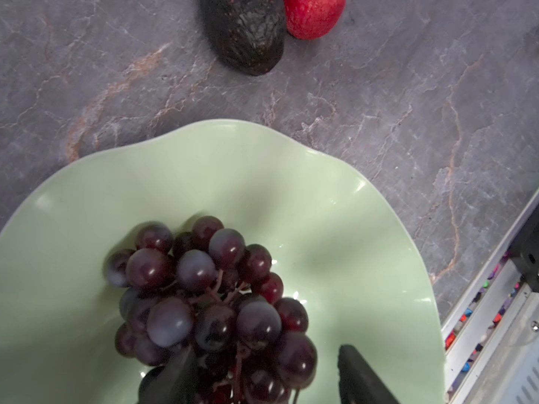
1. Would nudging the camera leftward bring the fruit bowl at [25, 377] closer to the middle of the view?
Yes
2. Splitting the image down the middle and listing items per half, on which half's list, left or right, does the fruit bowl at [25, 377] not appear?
Right
